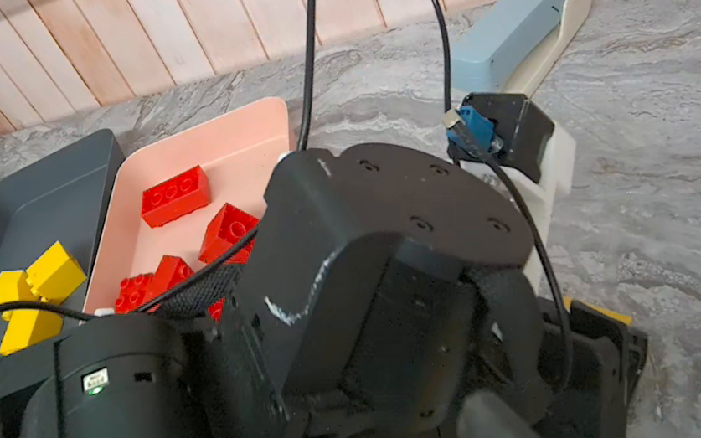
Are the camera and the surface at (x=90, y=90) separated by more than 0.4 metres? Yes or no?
Yes
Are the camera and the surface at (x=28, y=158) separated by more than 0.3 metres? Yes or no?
Yes
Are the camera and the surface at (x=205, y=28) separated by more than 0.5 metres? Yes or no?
Yes
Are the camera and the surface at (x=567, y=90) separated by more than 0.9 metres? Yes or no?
No
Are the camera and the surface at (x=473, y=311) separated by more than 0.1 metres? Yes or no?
Yes
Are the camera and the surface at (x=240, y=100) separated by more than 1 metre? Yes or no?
No
